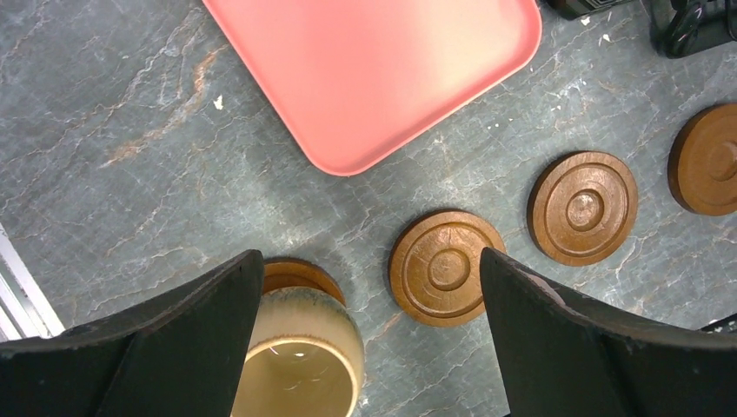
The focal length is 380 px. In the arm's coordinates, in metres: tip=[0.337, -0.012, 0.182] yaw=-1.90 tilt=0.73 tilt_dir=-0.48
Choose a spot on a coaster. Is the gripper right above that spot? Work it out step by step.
Coaster: pixel (436, 254)
Going straight down, the gripper lands at: (344, 199)
Error right in the picture ≈ 0.081 m
Error up in the picture ≈ -0.051 m
Picture right, in the arm's axes = (cos(yaw), sin(yaw)) = (cos(-1.90), sin(-1.90)) = (-0.323, -0.946)
Picture up, in the arm's axes = (-sin(yaw), cos(yaw)) = (0.946, -0.323)
Move = error right · picture right + error up · picture up = 0.081 · (-0.323, -0.946) + (-0.051) · (0.946, -0.323) = (-0.074, -0.060) m
New position = tip + move = (0.337, -0.012) + (-0.074, -0.060) = (0.263, -0.072) m
Distance to move = √((-0.074)² + (-0.060)²) = 0.095 m
Lined up (within 0.02 m)? 0.095 ≥ 0.02, so no
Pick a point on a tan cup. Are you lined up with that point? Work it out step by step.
Tan cup: pixel (302, 367)
Going straight down, the gripper lands at: (344, 199)
Error right in the picture ≈ -0.038 m
Error up in the picture ≈ -0.132 m
Picture right, in the arm's axes = (cos(yaw), sin(yaw)) = (cos(-1.90), sin(-1.90)) = (-0.323, -0.946)
Picture up, in the arm's axes = (-sin(yaw), cos(yaw)) = (0.946, -0.323)
Move = error right · picture right + error up · picture up = -0.038 · (-0.323, -0.946) + (-0.132) · (0.946, -0.323) = (-0.113, 0.079) m
New position = tip + move = (0.337, -0.012) + (-0.113, 0.079) = (0.224, 0.067) m
Distance to move = √((-0.113)² + 0.079²) = 0.138 m
Lined up (within 0.02 m)? 0.138 ≥ 0.02, so no
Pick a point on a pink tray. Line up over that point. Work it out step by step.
Pink tray: pixel (367, 67)
Going straight down, the gripper lands at: (344, 199)
Error right in the picture ≈ 0.020 m
Error up in the picture ≈ 0.106 m
Picture right, in the arm's axes = (cos(yaw), sin(yaw)) = (cos(-1.90), sin(-1.90)) = (-0.323, -0.946)
Picture up, in the arm's axes = (-sin(yaw), cos(yaw)) = (0.946, -0.323)
Move = error right · picture right + error up · picture up = 0.020 · (-0.323, -0.946) + 0.106 · (0.946, -0.323) = (0.094, -0.053) m
New position = tip + move = (0.337, -0.012) + (0.094, -0.053) = (0.431, -0.065) m
Distance to move = √(0.094² + (-0.053)²) = 0.108 m
Lined up before moving (within 0.02 m)? 0.108 ≥ 0.02, so no
